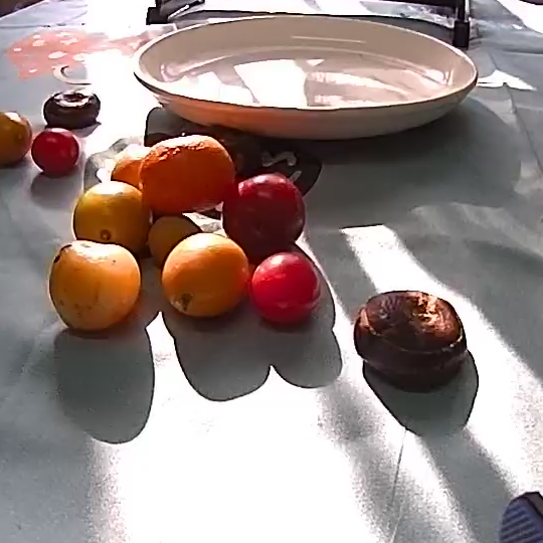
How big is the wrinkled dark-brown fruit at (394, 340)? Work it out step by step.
Real span ~ 4.2 cm
Edge pixels: (354, 340), (466, 340)
Span in pixels = 466 - 354 = 112 px
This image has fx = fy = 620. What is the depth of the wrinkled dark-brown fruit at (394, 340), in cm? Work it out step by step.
Distance = focal length * real span / span in pixels = 620 * 4.2 / 112 = 23.2 cm
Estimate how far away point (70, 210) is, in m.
0.341
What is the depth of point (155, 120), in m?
0.420
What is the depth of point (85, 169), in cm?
37.5
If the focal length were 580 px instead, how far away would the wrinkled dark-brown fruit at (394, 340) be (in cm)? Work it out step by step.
Distance = focal length * real span / span in pixels = 580 * 4.2 / 112 = 21.8 cm
